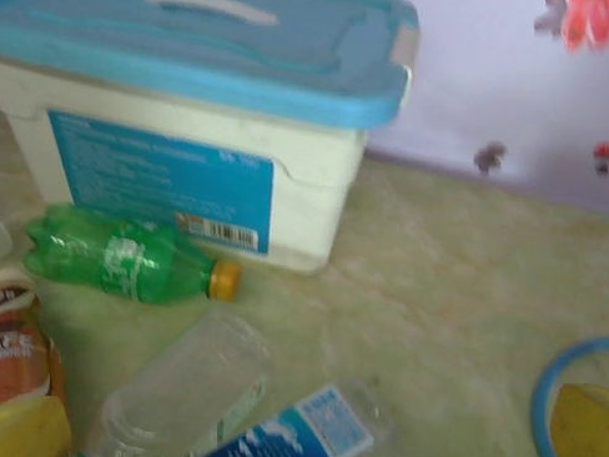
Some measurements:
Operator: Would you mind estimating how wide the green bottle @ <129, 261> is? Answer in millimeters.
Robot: 54 mm
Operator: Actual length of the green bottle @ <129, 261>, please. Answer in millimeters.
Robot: 158 mm
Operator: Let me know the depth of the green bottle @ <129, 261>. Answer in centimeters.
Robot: 34.5 cm
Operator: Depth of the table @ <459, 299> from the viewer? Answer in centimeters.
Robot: 42.3 cm
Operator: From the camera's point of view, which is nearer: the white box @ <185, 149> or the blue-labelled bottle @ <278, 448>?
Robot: the blue-labelled bottle
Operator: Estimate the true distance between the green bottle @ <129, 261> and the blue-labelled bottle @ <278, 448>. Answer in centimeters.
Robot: 17.0 cm
